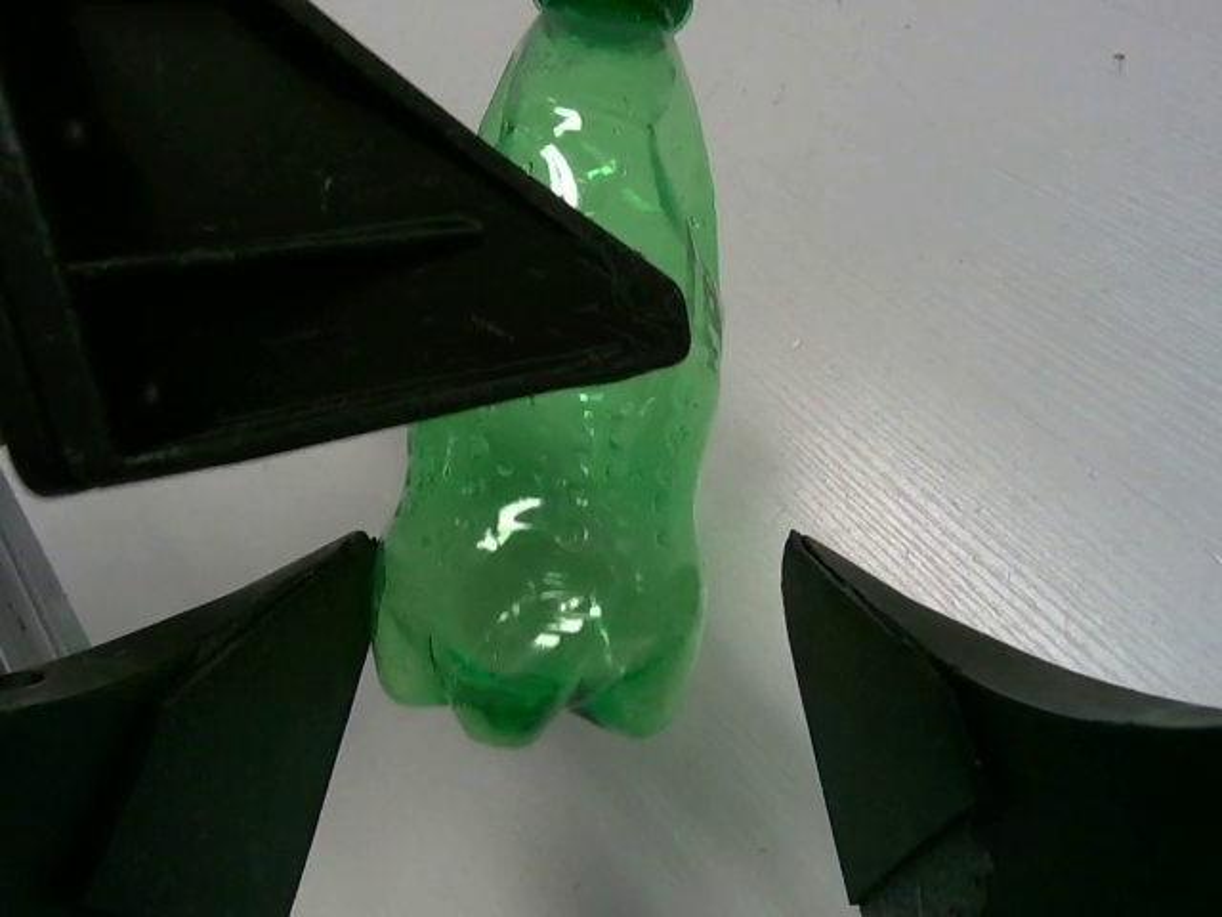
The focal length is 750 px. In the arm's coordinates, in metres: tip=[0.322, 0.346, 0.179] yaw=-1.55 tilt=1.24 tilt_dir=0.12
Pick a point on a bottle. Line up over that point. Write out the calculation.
Bottle: at (541, 593)
Going straight down, the gripper lands at: (579, 553)
Error right in the image: about 0.006 m, after correcting for the viewing angle (in raw pixels, the point is left of the landing spot)
Error up in the image: about -0.014 m
Image right, in the arm's axes = (cos(yaw), sin(yaw)) = (cos(-1.55), sin(-1.55)) = (0.021, -1.000)
Image up, in the arm's axes = (-sin(yaw), cos(yaw)) = (1.000, 0.021)
Move = error right * image right + error up * image up = 0.006 * (0.021, -1.000) + (-0.014) * (1.000, 0.021) = (-0.014, -0.006) m
New position = tip + move = (0.322, 0.346) + (-0.014, -0.006) = (0.308, 0.340) m
Length of the move = sqrt((-0.014)^2 + (-0.006)^2) = 0.015 m
Lined up to begin with (within 0.02 m)? 0.015 < 0.02, so yes
